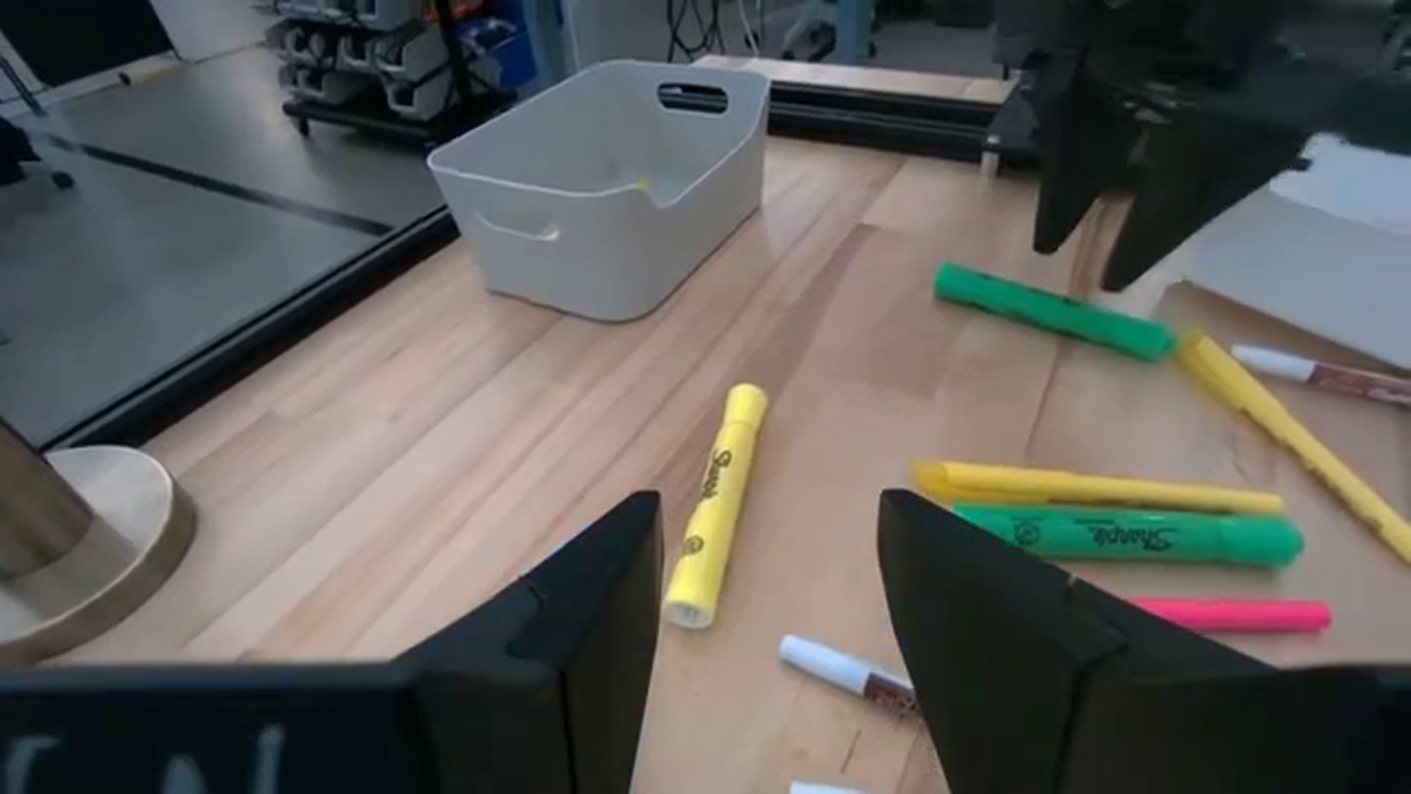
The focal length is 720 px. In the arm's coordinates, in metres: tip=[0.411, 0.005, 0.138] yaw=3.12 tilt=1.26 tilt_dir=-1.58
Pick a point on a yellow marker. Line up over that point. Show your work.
Yellow marker: pixel (697, 576)
Spot straight below the gripper: below the picture
Gap right in the picture ≈ -0.019 m
Gap up in the picture ≈ 0.090 m
Picture right, in the arm's axes = (cos(yaw), sin(yaw)) = (cos(3.12), sin(3.12)) = (-1.000, 0.022)
Picture up, in the arm's axes = (-sin(yaw), cos(yaw)) = (-0.022, -1.000)
Move = gap right · picture right + gap up · picture up = -0.019 · (-1.000, 0.022) + 0.090 · (-0.022, -1.000) = (0.017, -0.090) m
Target = tip + move = (0.411, 0.005) + (0.017, -0.090) = (0.428, -0.085) m
Length of the move = √(0.017² + (-0.090)²) = 0.092 m
Lined up already (within 0.02 m)? 0.092 ≥ 0.02, so no
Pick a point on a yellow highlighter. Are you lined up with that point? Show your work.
Yellow highlighter: pixel (949, 481)
Spot straight below the gripper: below the picture
Gap right in the picture ≈ 0.082 m
Gap up in the picture ≈ 0.135 m
Picture right, in the arm's axes = (cos(yaw), sin(yaw)) = (cos(3.12), sin(3.12)) = (-1.000, 0.022)
Picture up, in the arm's axes = (-sin(yaw), cos(yaw)) = (-0.022, -1.000)
Move = gap right · picture right + gap up · picture up = 0.082 · (-1.000, 0.022) + 0.135 · (-0.022, -1.000) = (-0.085, -0.133) m
Target = tip + move = (0.411, 0.005) + (-0.085, -0.133) = (0.326, -0.128) m
Length of the move = √((-0.085)² + (-0.133)²) = 0.158 m
Lined up (within 0.02 m)? 0.158 ≥ 0.02, so no
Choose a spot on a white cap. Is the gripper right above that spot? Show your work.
White cap: pixel (1282, 365)
Spot straight below the gripper: below the picture
Gap right in the picture ≈ 0.255 m
Gap up in the picture ≈ 0.201 m
Picture right, in the arm's axes = (cos(yaw), sin(yaw)) = (cos(3.12), sin(3.12)) = (-1.000, 0.022)
Picture up, in the arm's axes = (-sin(yaw), cos(yaw)) = (-0.022, -1.000)
Move = gap right · picture right + gap up · picture up = 0.255 · (-1.000, 0.022) + 0.201 · (-0.022, -1.000) = (-0.259, -0.195) m
Target = tip + move = (0.411, 0.005) + (-0.259, -0.195) = (0.152, -0.190) m
Length of the move = √((-0.259)² + (-0.195)²) = 0.324 m
Lined up (within 0.02 m)? 0.324 ≥ 0.02, so no
